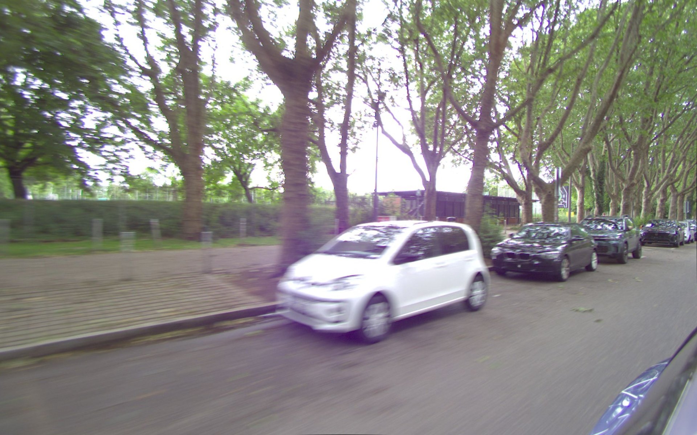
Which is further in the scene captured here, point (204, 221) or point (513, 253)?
point (204, 221)

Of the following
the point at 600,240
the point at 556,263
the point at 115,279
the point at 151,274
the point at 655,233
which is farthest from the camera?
the point at 655,233

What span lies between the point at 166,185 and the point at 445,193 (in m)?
26.2

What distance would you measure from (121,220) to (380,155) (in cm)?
1551

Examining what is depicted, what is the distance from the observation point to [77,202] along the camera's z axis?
15187mm

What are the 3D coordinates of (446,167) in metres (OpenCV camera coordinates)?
(11.32, -4.86, 39.75)

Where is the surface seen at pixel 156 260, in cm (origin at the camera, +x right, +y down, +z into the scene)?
(-486, 117, 936)

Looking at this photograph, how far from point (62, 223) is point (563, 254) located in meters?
15.8

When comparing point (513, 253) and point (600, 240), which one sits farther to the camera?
point (600, 240)

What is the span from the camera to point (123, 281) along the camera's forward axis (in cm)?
689

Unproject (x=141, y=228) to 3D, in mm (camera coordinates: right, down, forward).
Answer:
(-8046, 567, 14333)

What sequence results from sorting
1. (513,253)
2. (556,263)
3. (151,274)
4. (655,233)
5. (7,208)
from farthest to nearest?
1. (655,233)
2. (7,208)
3. (513,253)
4. (556,263)
5. (151,274)

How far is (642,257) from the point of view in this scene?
14155 millimetres

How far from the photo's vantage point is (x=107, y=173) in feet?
84.0

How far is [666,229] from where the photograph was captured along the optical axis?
2119cm

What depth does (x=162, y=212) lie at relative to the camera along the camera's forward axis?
1676 cm

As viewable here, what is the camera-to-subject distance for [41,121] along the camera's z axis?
16.5m

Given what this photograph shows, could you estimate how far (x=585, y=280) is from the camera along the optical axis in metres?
8.66

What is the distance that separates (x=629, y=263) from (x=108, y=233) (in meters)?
17.7

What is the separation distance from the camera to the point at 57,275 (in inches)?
283

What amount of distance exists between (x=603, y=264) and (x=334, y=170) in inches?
457

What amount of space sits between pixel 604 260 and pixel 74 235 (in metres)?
18.6

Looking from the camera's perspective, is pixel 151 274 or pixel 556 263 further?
pixel 556 263
